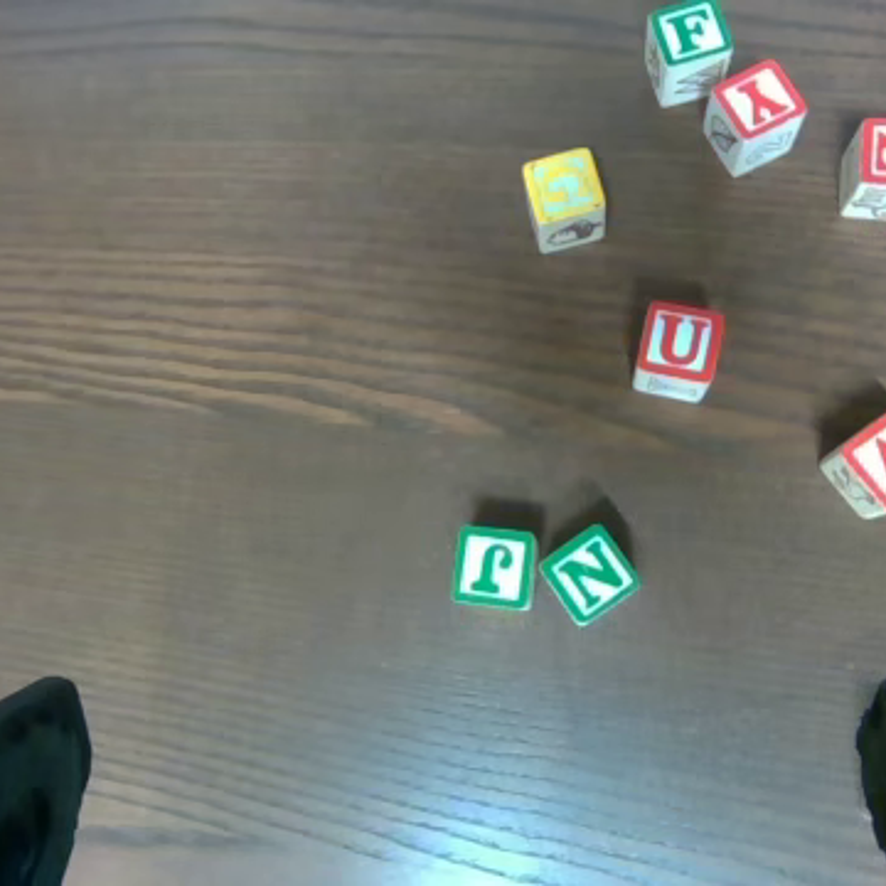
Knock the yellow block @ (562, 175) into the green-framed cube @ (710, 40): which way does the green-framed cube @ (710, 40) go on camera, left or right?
right
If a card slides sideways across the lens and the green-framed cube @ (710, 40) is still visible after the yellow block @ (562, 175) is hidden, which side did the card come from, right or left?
left
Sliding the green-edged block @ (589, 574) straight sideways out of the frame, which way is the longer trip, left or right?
left
